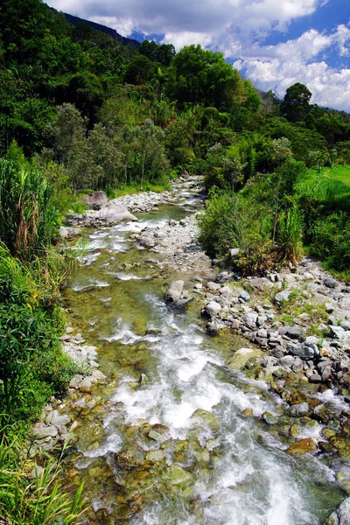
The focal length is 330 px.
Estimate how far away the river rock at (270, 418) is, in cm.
664.8
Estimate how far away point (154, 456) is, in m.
5.783
